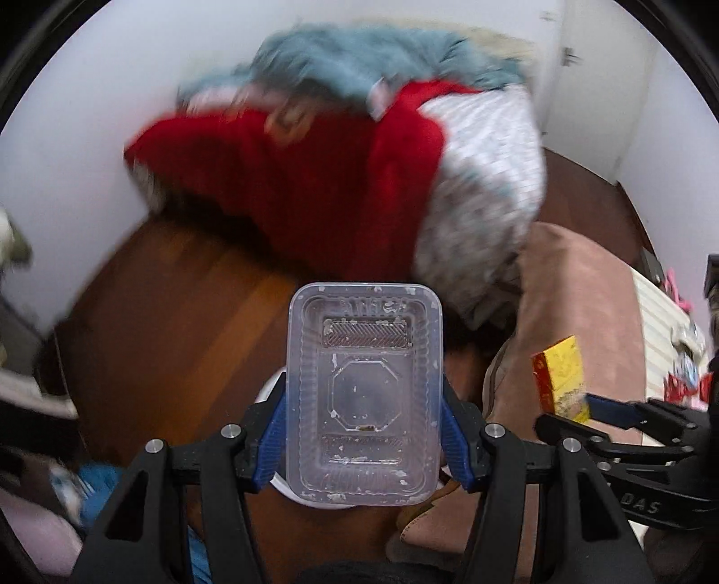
**Question:** What's the camera's distance to the spot at pixel <213, 171>? Round it.
**Answer:** roughly 72 cm

**Question:** What is the Euclidean distance between the spot at pixel <337, 263> and the spot at pixel <334, 515>? Round it.
**Answer:** roughly 66 cm

**Question:** What depth would a depth sensor at the camera report for the spot at pixel <277, 110>? Round it.
**Answer:** roughly 56 cm

